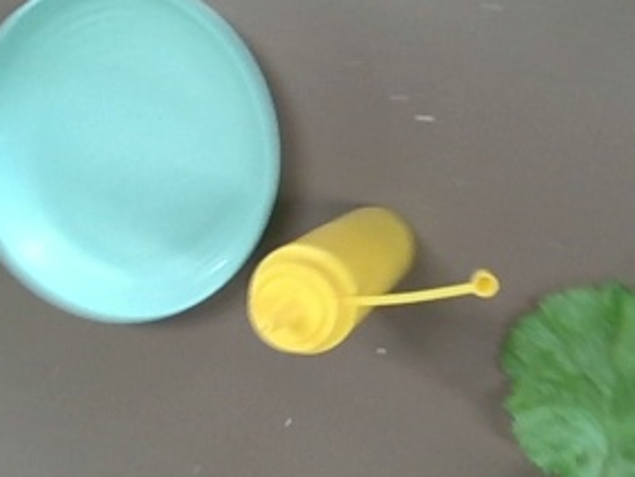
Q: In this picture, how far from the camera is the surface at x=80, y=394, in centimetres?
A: It's 57.4 centimetres away.
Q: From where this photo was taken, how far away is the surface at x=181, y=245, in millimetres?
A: Around 528 millimetres.
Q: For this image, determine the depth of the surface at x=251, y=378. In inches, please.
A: 21.2 inches.
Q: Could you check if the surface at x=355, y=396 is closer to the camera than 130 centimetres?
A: Yes.
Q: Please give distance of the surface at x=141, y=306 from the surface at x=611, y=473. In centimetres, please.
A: I get 28.6 centimetres.
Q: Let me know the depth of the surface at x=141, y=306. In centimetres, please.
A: Close to 52.5 centimetres.
